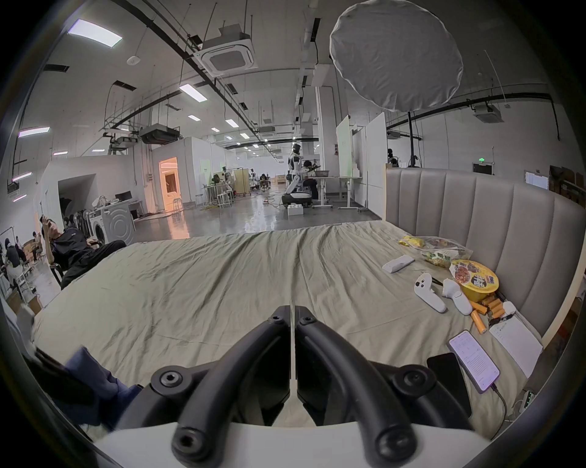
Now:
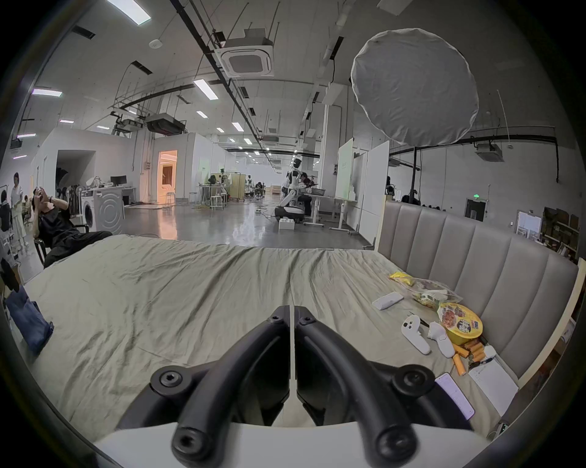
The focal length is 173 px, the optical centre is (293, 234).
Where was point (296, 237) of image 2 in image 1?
[306, 221]
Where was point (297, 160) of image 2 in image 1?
[296, 145]
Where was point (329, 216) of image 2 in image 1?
[337, 196]
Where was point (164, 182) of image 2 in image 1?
[169, 190]
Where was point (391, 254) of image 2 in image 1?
[399, 221]
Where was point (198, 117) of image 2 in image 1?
[190, 121]
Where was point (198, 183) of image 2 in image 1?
[203, 185]
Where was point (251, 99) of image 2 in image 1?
[240, 94]
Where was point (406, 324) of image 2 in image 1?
[418, 284]
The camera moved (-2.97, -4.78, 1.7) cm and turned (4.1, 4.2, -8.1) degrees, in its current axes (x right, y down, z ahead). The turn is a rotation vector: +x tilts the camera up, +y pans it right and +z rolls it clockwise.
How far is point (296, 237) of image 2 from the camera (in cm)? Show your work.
Match in image 1: (306, 221)
Lens distortion: small
Corrected for the turn = (306, 221) rotated by (-4.1, -4.2, 8.1) degrees = (294, 234)
Parallax in y = 234 - 237 = -3 px, too small to triangulate
Estimated depth ≈ 306.0 cm
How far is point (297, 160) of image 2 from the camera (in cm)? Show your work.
Match in image 1: (296, 145)
Lens distortion: too large to triangulate
Estimated depth ≈ 380.4 cm
